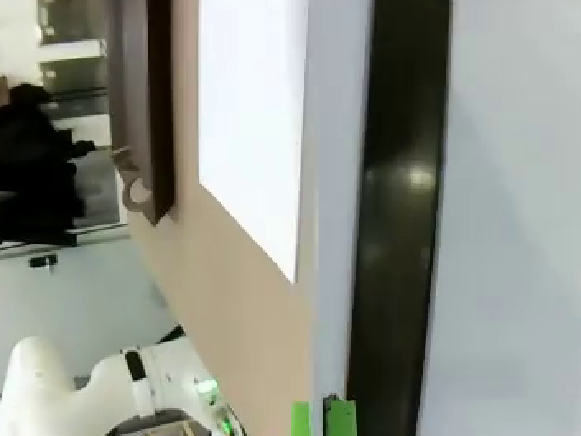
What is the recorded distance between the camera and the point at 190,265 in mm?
663

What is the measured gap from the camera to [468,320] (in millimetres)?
237

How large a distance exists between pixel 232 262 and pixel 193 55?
7.85 inches

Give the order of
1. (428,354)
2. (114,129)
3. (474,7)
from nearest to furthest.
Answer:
(474,7) < (428,354) < (114,129)

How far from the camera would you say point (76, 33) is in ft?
13.13

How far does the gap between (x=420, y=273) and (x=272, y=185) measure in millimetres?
181

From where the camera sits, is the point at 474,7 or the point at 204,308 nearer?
the point at 474,7

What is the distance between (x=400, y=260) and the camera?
257 millimetres

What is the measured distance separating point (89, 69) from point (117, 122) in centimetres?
356.8

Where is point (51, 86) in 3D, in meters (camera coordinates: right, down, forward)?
(-1.736, -0.973, 4.027)

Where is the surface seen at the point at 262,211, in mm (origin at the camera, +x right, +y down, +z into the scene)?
(-21, -5, 441)

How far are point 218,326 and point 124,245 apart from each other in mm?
4352

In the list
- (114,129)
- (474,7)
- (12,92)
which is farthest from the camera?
(12,92)

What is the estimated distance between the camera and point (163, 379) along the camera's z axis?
3.084ft

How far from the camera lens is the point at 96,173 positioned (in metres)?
4.42

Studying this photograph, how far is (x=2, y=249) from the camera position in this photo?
4.30 meters

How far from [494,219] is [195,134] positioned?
0.41 metres

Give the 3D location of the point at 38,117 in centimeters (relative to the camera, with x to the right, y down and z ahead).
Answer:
(-180.0, -73.5, 396.1)

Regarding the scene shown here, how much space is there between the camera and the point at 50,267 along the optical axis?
452.1 centimetres

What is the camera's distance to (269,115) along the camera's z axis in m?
0.41

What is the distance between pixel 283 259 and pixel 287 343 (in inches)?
2.59

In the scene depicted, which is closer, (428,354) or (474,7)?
(474,7)
